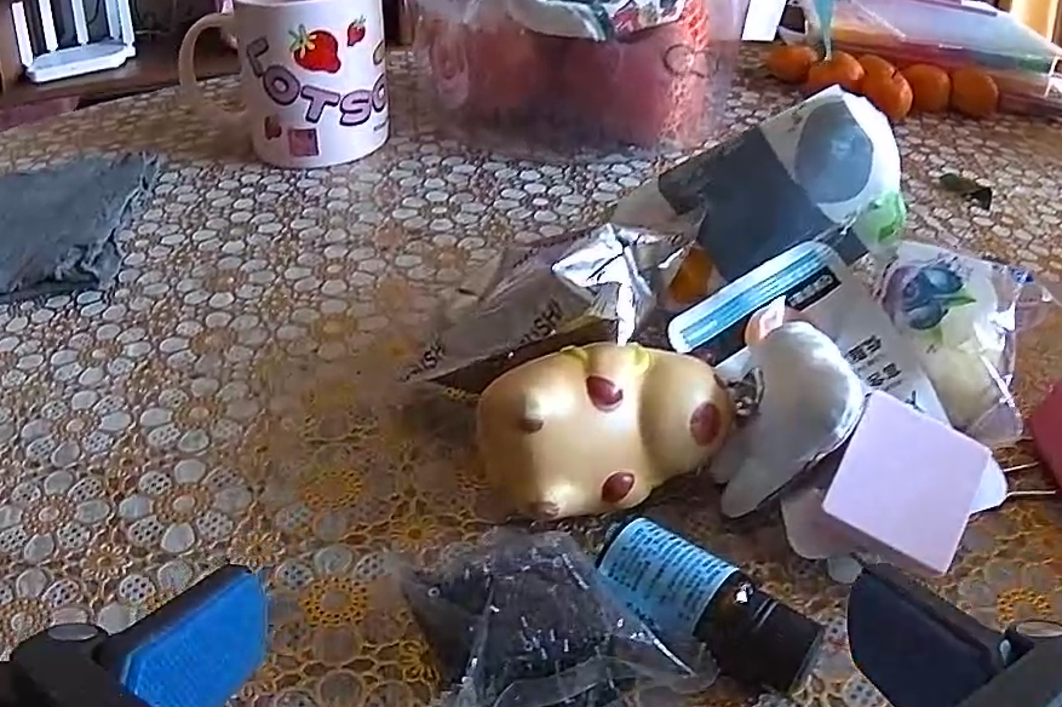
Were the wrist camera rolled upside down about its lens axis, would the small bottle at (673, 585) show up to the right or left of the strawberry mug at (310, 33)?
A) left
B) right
A)
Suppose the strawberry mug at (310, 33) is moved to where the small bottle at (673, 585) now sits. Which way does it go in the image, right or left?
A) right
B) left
A)
